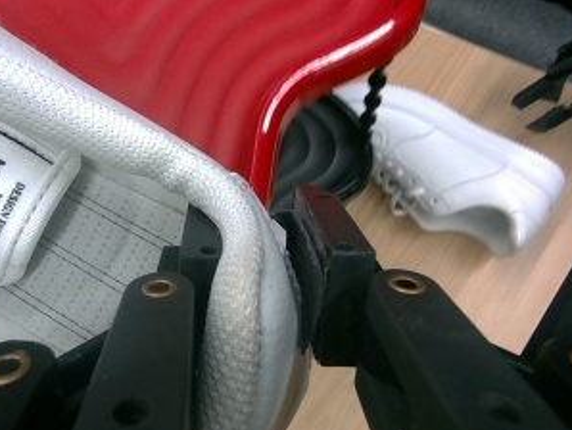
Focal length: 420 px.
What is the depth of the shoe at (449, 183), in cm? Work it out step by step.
True size ≈ 12.0 cm
Edges: (426, 228), (479, 128)
Size in the image = √((479 − 426)² + (228 − 128)²) = 113 px
Depth = focal length × true size / size in the image = 420 × 12.0 / 113 = 44.6 cm
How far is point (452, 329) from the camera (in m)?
0.065
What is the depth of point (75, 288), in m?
0.157
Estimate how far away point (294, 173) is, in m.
0.444
